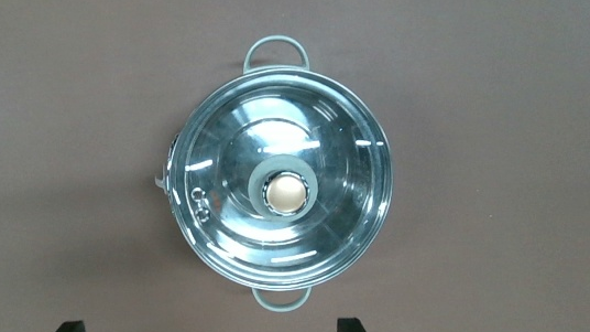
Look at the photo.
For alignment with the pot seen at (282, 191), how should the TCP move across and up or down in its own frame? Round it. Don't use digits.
Right five centimetres, then up one centimetre.
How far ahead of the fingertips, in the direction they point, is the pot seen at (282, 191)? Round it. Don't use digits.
Twenty-five centimetres.
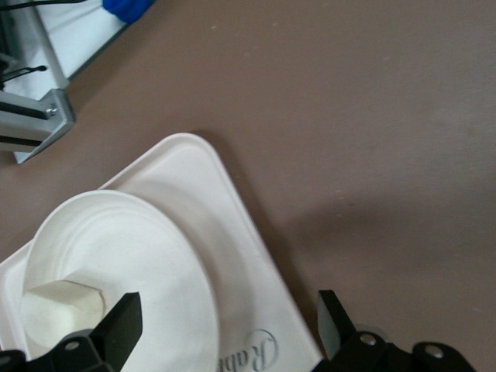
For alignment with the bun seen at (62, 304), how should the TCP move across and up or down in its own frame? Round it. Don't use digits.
Left thirteen centimetres, then down four centimetres.
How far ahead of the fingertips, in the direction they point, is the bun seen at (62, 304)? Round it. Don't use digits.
Six centimetres.
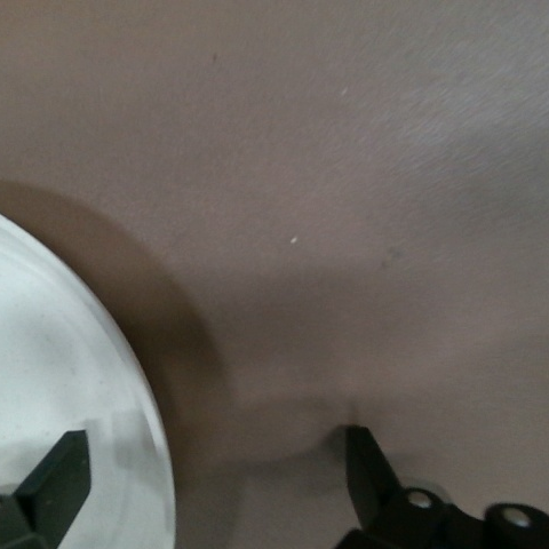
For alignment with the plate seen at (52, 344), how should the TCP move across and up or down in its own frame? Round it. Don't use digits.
Left six centimetres, then up four centimetres.
